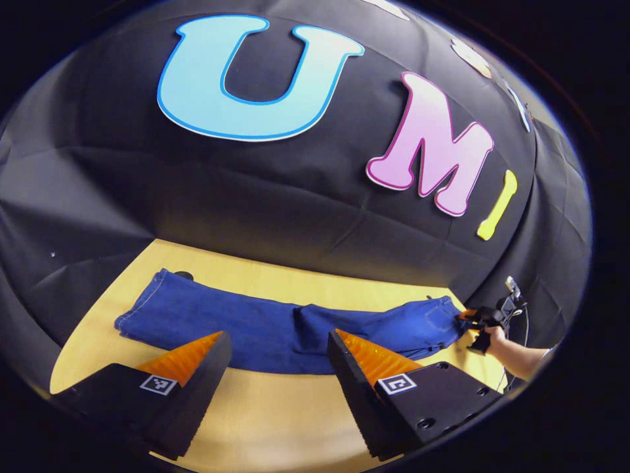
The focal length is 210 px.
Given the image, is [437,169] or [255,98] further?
[437,169]

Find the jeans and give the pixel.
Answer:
[279,328]

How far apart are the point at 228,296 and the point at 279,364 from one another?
19.1 centimetres

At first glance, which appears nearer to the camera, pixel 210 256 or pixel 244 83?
pixel 244 83

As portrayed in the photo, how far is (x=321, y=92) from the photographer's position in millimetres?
249

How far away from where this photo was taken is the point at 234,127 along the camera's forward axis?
0.265 meters

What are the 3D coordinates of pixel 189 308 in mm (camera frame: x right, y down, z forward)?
(-231, 157, 325)

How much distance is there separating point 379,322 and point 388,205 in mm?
308

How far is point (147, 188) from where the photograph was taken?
0.320 metres

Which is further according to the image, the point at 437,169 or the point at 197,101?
the point at 437,169

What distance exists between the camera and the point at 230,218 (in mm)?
411

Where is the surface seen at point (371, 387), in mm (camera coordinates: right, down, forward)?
(31, 80, 72)

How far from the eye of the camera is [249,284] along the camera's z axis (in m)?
0.461

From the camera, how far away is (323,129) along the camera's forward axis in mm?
294

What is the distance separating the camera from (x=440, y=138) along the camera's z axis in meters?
0.309

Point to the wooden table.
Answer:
[266, 427]

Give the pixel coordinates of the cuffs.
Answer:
(141, 312)

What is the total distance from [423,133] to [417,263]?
0.443m

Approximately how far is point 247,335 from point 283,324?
0.082m

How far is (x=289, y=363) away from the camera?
1.044ft
